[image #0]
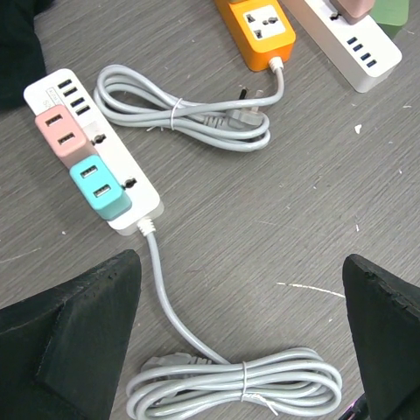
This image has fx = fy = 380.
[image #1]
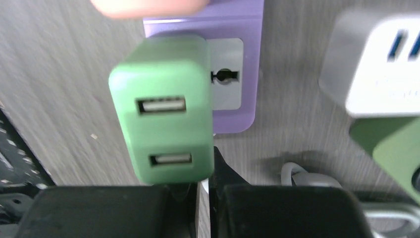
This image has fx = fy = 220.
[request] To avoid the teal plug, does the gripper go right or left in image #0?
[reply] right
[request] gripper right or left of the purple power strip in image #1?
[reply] left
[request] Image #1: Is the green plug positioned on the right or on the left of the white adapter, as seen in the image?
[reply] left
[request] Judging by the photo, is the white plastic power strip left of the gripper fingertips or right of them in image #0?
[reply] left
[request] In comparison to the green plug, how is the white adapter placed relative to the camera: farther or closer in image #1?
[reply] farther
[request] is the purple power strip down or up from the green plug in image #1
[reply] up
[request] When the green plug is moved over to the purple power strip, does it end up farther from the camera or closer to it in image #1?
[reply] farther
